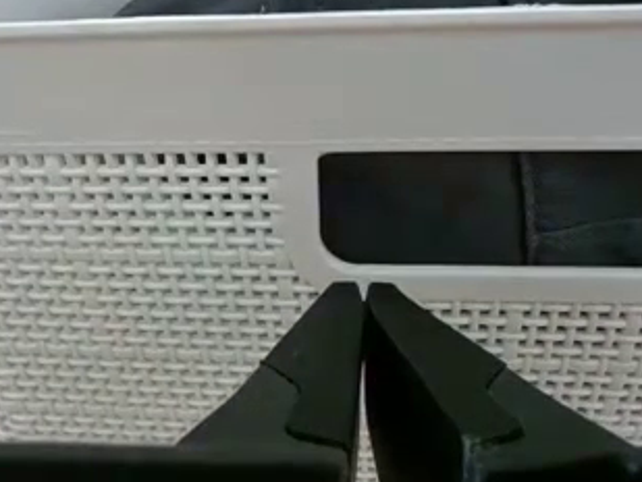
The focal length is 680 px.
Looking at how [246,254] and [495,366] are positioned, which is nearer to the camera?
[495,366]

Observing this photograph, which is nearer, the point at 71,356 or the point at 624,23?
the point at 624,23

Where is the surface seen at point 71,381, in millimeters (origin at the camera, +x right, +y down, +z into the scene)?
(-59, 33, 158)

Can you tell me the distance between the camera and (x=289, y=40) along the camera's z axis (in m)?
0.112

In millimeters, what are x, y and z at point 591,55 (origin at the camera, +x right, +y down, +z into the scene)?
(44, -31, 111)

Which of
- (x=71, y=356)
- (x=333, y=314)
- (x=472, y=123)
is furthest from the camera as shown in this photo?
(x=71, y=356)

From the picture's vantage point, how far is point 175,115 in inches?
4.81

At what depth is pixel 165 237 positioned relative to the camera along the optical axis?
0.136 meters

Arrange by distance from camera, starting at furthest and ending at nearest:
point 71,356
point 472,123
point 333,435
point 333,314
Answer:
1. point 71,356
2. point 472,123
3. point 333,314
4. point 333,435

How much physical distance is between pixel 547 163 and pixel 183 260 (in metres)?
0.074

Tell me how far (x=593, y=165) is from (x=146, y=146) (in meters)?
0.083

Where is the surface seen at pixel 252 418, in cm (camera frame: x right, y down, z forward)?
(-0.7, 1.7, 6.4)

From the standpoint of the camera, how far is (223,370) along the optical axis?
152 millimetres

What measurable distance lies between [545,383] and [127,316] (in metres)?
0.091

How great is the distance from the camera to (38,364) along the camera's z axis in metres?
0.157

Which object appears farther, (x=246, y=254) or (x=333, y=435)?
(x=246, y=254)

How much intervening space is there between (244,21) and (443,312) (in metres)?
0.070

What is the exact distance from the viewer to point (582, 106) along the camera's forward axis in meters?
0.116

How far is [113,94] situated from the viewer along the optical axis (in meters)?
0.121

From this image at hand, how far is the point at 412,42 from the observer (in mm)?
111

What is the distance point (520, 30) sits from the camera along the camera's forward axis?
0.109 meters

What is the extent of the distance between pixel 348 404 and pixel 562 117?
0.073 metres
